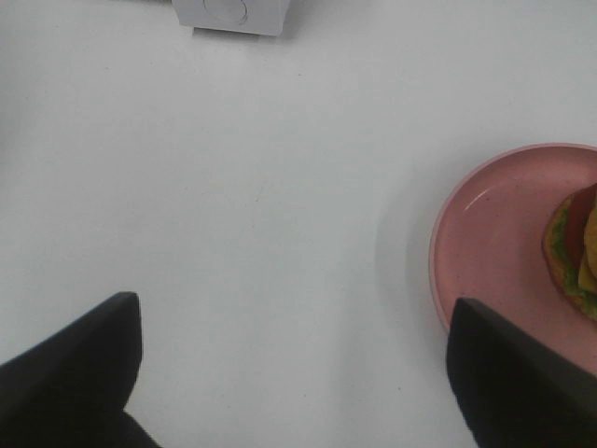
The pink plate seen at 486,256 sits twenty-seven centimetres from the gripper's fingertips.
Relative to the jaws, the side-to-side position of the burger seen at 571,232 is nineteen centimetres to the right.
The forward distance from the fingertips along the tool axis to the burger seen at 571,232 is nineteen centimetres.
